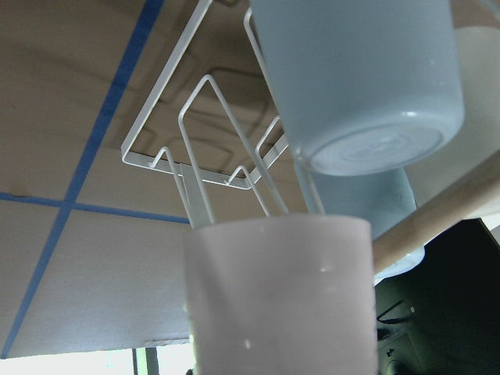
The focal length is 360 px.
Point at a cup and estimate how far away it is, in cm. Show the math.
Location: (363, 70)
Opposite edges: (273, 91), (458, 68)
Span in pixels = √((458 − 273)² + (91 − 68)²) = 186 px
Physical span ≈ 5.8 cm
Distance = focal length × physical span ÷ span in pixels = 360 × 5.8 ÷ 186 = 11.2 cm
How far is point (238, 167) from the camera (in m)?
0.345
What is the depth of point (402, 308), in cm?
61.9
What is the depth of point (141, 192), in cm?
34.6
